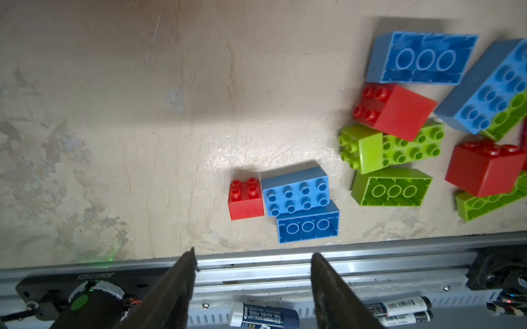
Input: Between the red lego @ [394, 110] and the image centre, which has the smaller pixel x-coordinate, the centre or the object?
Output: the centre
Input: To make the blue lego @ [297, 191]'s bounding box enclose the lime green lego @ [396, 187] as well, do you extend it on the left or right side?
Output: right
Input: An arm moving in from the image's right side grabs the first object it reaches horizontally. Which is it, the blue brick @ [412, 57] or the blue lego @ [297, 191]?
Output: the blue brick
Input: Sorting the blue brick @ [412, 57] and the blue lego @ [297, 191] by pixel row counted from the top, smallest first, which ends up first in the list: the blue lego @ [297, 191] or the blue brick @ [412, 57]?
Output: the blue brick
